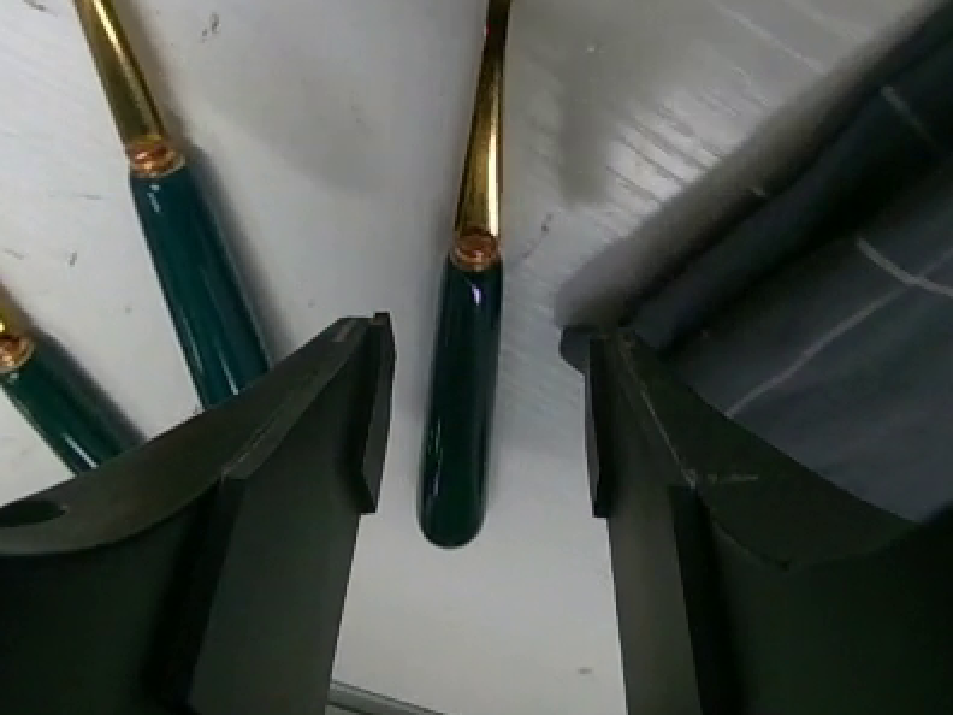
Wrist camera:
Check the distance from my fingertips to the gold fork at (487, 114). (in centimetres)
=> Approximately 3.6 centimeters
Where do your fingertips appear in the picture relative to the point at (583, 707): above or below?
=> Above
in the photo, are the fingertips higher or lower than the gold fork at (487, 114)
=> Lower
